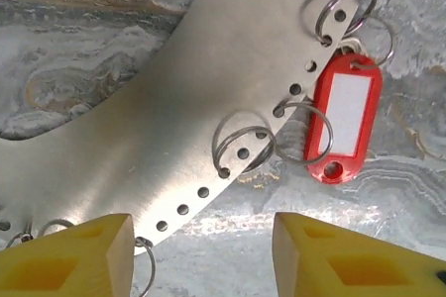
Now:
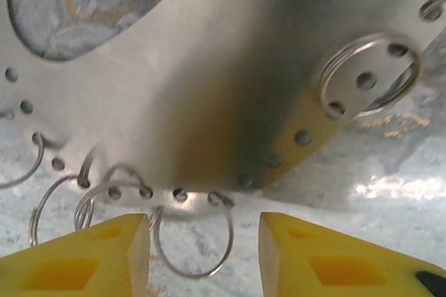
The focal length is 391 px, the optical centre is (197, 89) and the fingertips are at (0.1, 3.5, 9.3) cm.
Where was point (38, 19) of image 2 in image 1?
out of view
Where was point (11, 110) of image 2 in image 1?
out of view
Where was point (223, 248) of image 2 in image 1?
[145, 280]
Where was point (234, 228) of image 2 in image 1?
[155, 262]
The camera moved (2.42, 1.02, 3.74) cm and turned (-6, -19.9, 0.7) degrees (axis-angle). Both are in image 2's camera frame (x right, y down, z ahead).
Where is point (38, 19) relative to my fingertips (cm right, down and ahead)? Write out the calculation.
Match in image 1: out of view, so can't triangulate
Estimated depth ≈ 10.2 cm
Right of the camera = (x − centre x) × depth ÷ focal length = (38 − 197) × 10.2 ÷ 391 = -4.1 cm
Down from the camera = (y − centre y) × depth ÷ focal length = (19 − 89) × 10.2 ÷ 391 = -1.8 cm
From the fingertips = (right, down, depth) − fingertips = (-4.1, -1.8, 10.2) − (0.1, 3.5, 9.3) = (-4.2, -5.3, 0.9) cm
If I closed now, would that point be between the fingertips? no
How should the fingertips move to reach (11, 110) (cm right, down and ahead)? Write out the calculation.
Match in image 1: out of view, so can't triangulate
Estimated depth ≈ 11.2 cm
Right of the camera = (x − centre x) × depth ÷ focal length = (11 − 197) × 11.2 ÷ 391 = -5.3 cm
Down from the camera = (y − centre y) × depth ÷ focal length = (110 − 89) × 11.2 ÷ 391 = 0.6 cm
From the fingertips = (right, down, depth) − fingertips = (-5.3, 0.6, 11.2) − (0.1, 3.5, 9.3) = (-5.4, -2.9, 1.9) cm
If I closed now, would that point be between the fingertips? no
